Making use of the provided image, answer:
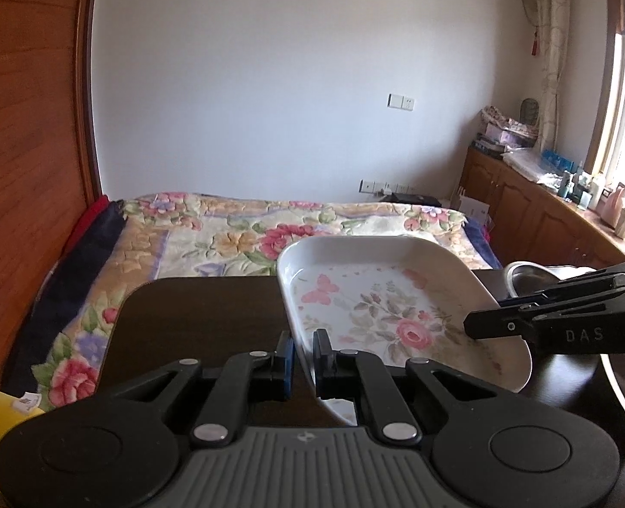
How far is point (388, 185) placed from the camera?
2104mm

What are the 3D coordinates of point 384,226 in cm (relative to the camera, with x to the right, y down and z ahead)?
(28.0, -10.8, 122.3)

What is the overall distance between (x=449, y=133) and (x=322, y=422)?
7.162 ft

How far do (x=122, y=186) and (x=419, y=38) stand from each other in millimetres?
2128

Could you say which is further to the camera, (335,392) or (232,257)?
(232,257)

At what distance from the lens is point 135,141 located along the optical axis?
5.530ft

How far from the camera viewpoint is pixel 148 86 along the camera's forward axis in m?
1.52

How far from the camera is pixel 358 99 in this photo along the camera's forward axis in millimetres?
1767

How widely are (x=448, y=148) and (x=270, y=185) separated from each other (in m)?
1.25

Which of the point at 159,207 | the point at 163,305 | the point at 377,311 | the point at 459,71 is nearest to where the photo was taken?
the point at 377,311

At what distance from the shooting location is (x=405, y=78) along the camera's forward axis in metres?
1.71

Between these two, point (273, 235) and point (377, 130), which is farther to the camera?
point (377, 130)

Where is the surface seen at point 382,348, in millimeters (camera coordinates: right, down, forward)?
(42, 57, 184)

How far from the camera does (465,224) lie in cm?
129.2

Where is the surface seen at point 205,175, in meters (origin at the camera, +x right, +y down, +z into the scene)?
(-0.670, -0.499, 1.896)

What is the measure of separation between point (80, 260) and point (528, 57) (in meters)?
2.82

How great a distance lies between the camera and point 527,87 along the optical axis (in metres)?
1.75

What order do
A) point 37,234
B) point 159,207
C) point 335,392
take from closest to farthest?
1. point 335,392
2. point 37,234
3. point 159,207

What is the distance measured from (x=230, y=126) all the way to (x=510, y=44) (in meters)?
2.03

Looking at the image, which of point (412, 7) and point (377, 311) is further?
point (412, 7)

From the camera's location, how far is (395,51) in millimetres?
1610

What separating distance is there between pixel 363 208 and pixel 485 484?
1303mm

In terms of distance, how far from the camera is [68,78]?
604mm
